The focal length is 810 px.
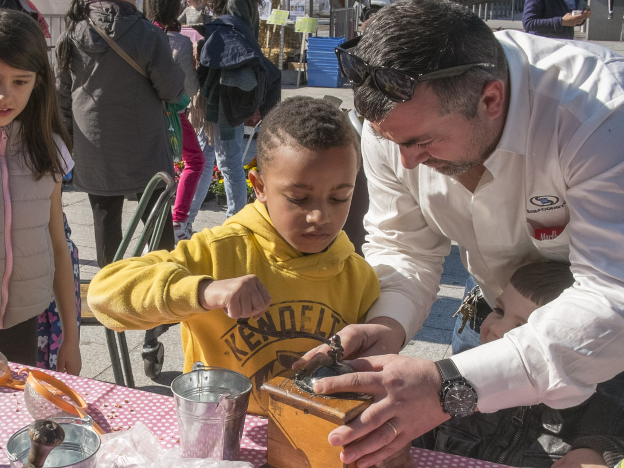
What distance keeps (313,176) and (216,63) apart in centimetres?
339

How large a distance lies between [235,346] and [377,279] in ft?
1.46

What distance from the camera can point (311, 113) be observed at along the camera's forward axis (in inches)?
80.3

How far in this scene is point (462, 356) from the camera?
1695 mm

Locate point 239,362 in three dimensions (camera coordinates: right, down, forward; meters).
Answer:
(-0.18, 0.31, 1.99)

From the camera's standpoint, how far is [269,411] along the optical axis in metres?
1.44

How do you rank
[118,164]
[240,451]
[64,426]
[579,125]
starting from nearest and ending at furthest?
1. [64,426]
2. [240,451]
3. [579,125]
4. [118,164]

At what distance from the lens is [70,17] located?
4.21m

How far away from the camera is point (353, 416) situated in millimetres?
1364

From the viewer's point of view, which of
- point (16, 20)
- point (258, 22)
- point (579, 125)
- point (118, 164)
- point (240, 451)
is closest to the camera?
point (240, 451)

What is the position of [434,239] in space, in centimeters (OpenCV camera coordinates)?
(34, 2, 235)

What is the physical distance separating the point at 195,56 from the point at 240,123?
66 cm

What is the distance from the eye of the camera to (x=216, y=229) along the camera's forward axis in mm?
2107

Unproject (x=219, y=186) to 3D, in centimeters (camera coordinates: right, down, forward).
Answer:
(-80, -41, 698)

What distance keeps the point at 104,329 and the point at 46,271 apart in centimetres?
82

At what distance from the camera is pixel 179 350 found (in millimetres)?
4106

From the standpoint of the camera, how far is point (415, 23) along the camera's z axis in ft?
5.68

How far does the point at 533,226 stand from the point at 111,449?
117 centimetres

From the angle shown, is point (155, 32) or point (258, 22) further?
point (258, 22)

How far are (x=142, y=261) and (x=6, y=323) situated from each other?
3.35ft

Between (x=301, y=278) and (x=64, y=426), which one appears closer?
(x=64, y=426)

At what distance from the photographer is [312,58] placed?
13.7 m

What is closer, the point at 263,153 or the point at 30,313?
the point at 263,153
